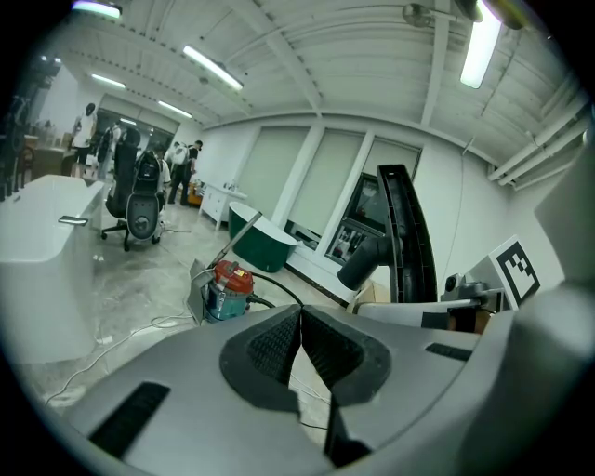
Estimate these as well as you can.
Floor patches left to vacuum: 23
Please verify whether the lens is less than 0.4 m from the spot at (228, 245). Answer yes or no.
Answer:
no
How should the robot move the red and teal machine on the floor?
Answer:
Slowly, keeping its hose and cord from snagging.
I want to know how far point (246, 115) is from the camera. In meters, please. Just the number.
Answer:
2.80
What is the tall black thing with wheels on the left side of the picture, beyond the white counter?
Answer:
An office chair
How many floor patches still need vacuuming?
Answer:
23 patches
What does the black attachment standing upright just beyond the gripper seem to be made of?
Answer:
It seems to be made of hard black plastic.
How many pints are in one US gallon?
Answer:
8 pints
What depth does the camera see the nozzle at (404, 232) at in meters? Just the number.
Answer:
0.16
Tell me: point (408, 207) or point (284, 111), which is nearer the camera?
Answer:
point (408, 207)
